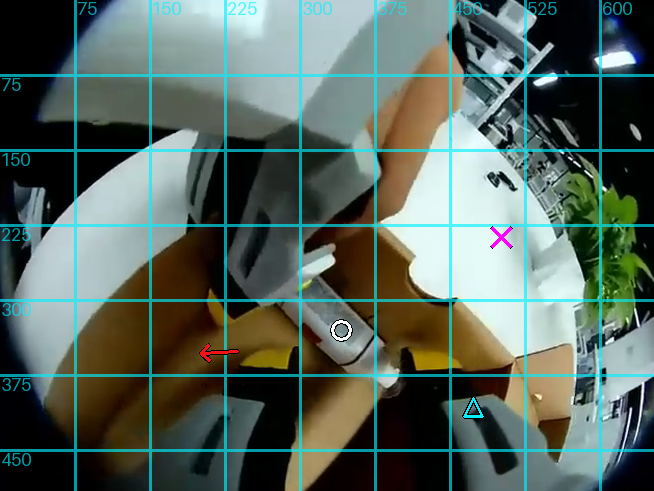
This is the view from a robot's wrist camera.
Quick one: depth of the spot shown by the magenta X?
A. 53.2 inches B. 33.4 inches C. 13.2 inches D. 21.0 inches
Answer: C
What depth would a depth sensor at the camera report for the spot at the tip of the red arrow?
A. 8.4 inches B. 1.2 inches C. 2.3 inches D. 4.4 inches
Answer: D
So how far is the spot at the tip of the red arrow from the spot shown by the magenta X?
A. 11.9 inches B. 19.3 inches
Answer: B
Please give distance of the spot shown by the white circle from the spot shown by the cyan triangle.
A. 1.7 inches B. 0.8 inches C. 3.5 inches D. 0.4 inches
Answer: C
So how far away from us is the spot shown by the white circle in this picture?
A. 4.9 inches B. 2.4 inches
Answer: A
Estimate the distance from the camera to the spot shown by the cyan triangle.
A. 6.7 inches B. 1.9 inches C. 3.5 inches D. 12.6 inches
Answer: B
